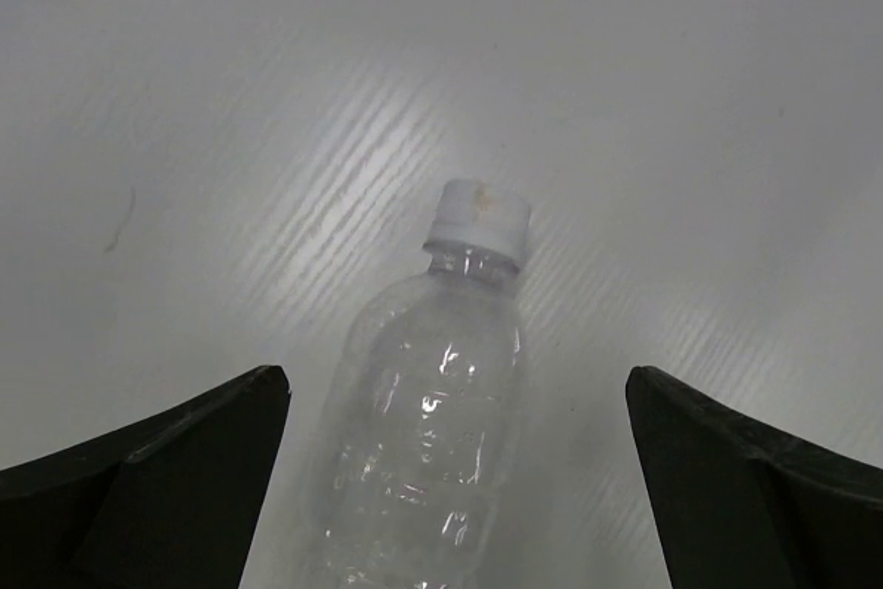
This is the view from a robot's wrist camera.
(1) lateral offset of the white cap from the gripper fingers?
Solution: About 0.009 m to the right.
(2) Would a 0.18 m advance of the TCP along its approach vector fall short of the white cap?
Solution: no
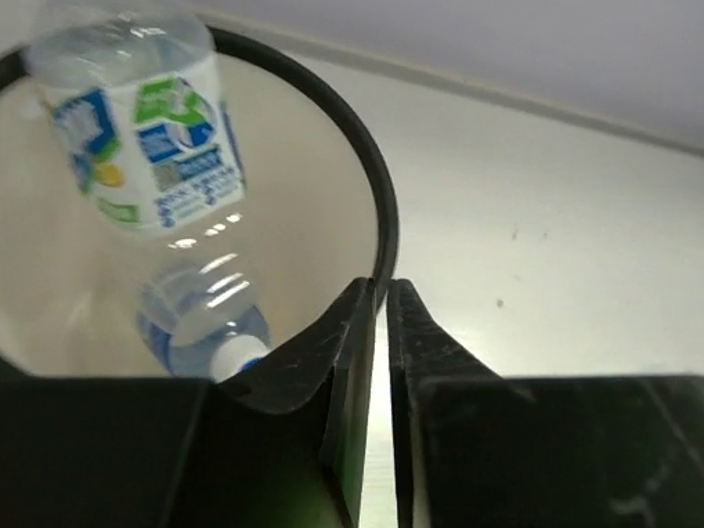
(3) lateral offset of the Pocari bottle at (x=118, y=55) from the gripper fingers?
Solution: About 0.104 m to the left.
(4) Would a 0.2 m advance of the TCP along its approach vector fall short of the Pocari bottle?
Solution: no
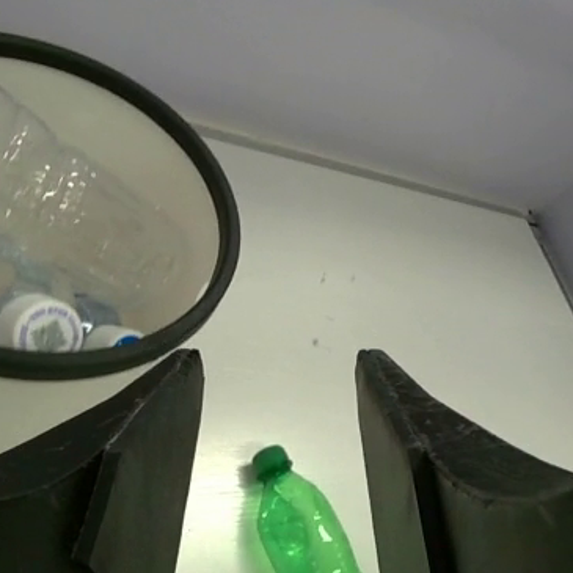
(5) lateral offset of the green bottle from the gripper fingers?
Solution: About 0.009 m to the right.
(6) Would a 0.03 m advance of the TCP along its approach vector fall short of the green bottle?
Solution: yes
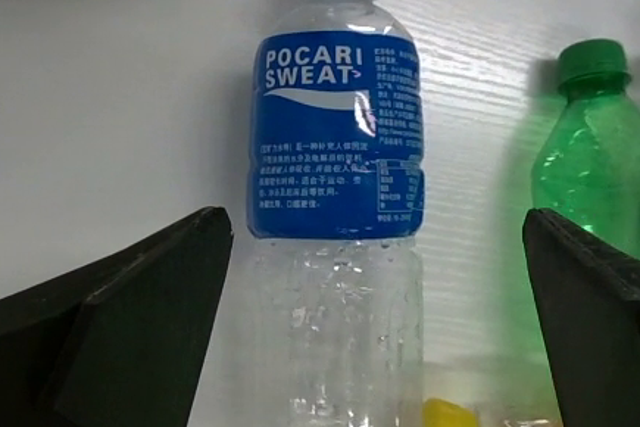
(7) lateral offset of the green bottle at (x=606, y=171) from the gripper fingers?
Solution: About 0.092 m to the right.
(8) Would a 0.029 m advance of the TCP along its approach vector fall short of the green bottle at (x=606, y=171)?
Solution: yes
